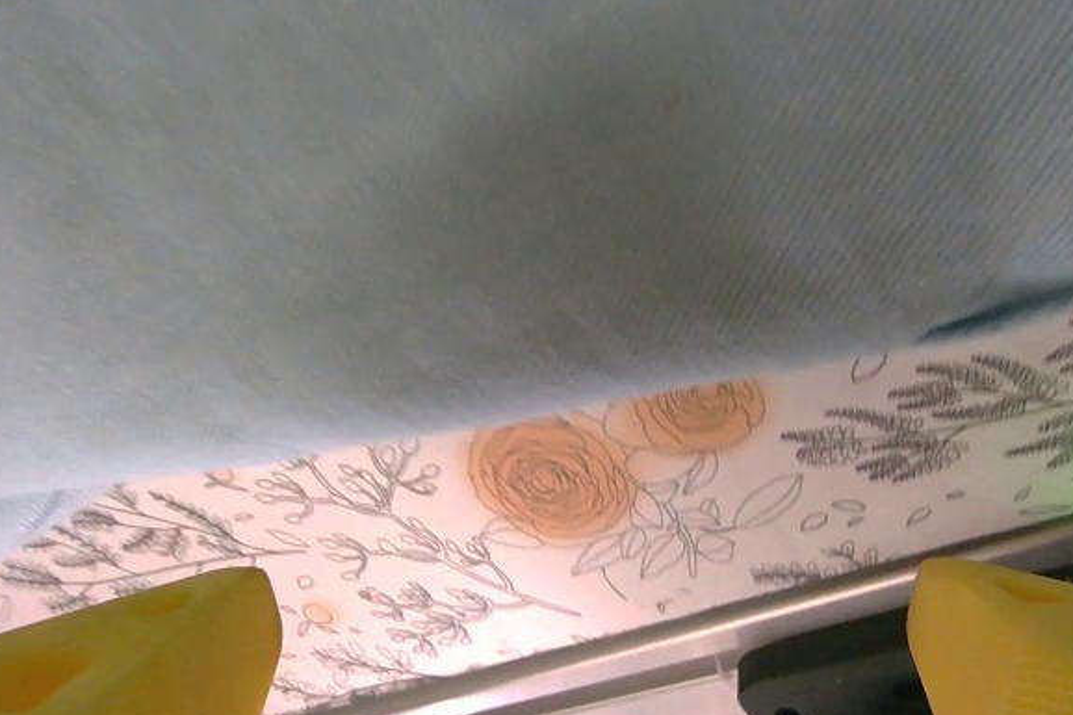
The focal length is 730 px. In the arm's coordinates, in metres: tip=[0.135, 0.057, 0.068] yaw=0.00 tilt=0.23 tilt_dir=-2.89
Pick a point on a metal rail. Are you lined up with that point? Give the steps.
Metal rail: pixel (544, 667)
Where the gripper would land: (656, 361)
Gap right in the image ≈ -0.028 m
Gap up in the image ≈ -0.105 m
Image right, in the arm's axes = (cos(yaw), sin(yaw)) = (cos(0.00), sin(0.00)) = (1.000, 0.000)
Image up, in the arm's axes = (-sin(yaw), cos(yaw)) = (0.000, 1.000)
Move = gap right × image right + gap up × image up = -0.028 × (1.000, 0.000) + (-0.105) × (0.000, 1.000) = (-0.028, -0.105) m
Target = tip + move = (0.135, 0.057) + (-0.028, -0.105) = (0.107, -0.048) m
Length of the move = √((-0.028)² + (-0.105)²) = 0.109 m
Lined up (within 0.02 m)? 0.109 ≥ 0.02, so no
